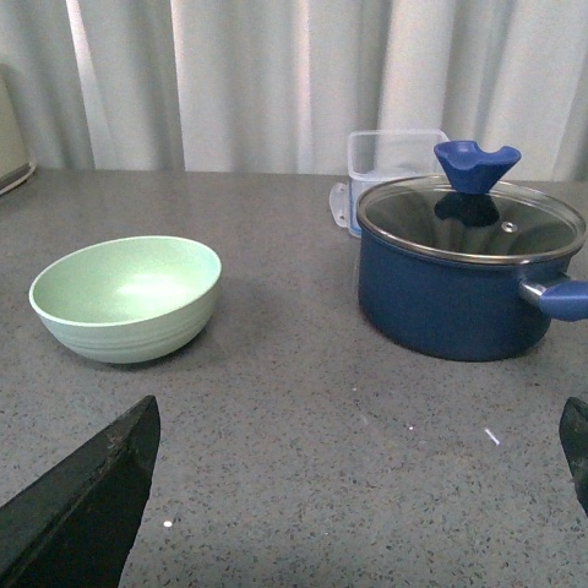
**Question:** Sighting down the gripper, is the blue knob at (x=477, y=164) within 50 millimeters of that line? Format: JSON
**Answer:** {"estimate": false}

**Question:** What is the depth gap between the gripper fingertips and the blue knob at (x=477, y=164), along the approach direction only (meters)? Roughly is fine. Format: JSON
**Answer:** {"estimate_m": 0.27}

